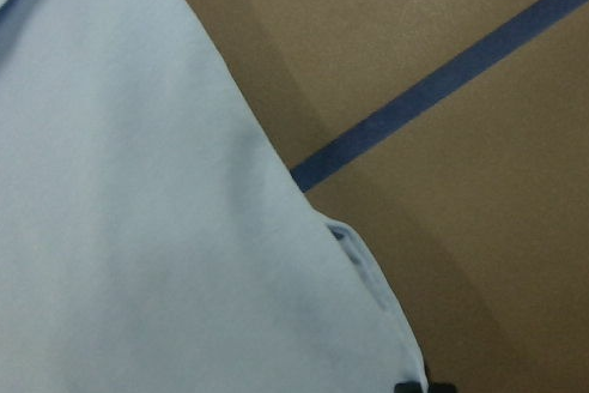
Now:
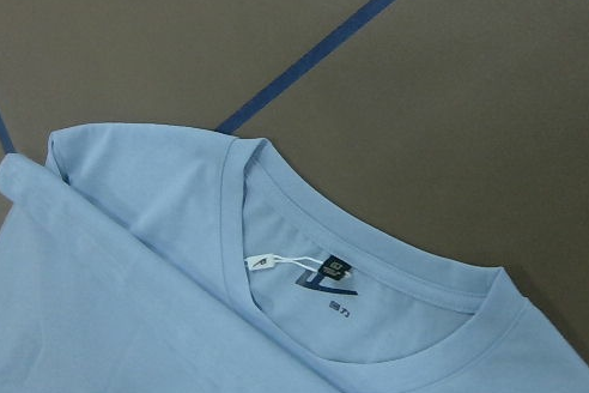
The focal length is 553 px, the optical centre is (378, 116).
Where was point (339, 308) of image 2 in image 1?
out of view
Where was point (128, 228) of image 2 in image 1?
out of view
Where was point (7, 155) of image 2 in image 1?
out of view
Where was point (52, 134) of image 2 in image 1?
out of view
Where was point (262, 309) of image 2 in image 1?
out of view
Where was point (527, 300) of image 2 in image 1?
out of view
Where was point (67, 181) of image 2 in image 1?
out of view
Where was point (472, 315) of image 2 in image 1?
out of view
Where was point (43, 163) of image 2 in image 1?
out of view
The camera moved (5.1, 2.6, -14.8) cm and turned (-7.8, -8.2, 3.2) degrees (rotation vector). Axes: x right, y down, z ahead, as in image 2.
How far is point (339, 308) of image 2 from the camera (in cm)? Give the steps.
In image 1: out of view, so can't triangulate
Estimated depth ≈ 31.6 cm
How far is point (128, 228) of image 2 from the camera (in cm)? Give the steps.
In image 1: out of view, so can't triangulate
Estimated depth ≈ 37.6 cm
